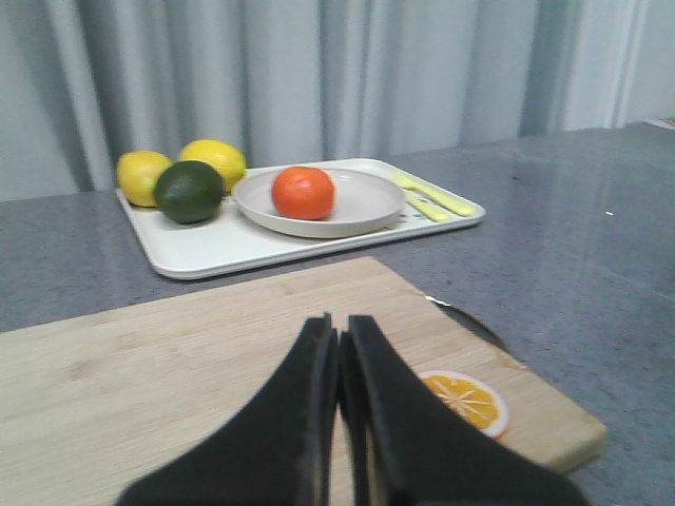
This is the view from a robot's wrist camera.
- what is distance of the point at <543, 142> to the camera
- Around 40.2in.
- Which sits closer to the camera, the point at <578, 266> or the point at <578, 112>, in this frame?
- The point at <578, 266>.
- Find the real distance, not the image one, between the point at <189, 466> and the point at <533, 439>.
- Around 10.3in.
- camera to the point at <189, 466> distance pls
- Around 2.5in.
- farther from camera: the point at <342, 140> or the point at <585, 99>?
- The point at <585, 99>.
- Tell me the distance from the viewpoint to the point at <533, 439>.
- Around 10.9in.
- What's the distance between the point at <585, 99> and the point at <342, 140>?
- Around 23.8in.
